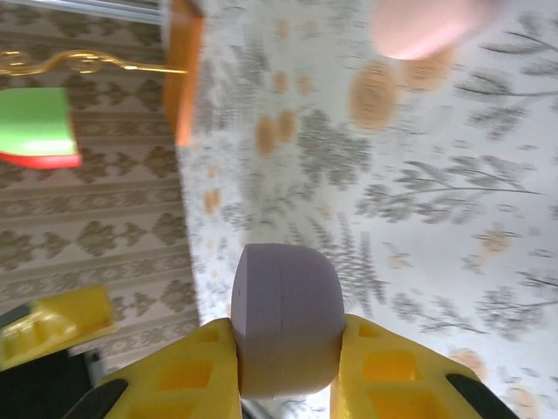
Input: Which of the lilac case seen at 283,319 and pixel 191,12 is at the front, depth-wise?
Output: the lilac case seen at 283,319
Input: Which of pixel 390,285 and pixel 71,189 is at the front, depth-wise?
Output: pixel 390,285
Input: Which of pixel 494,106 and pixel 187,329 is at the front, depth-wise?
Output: pixel 494,106
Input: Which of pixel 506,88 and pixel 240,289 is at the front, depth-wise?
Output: pixel 240,289
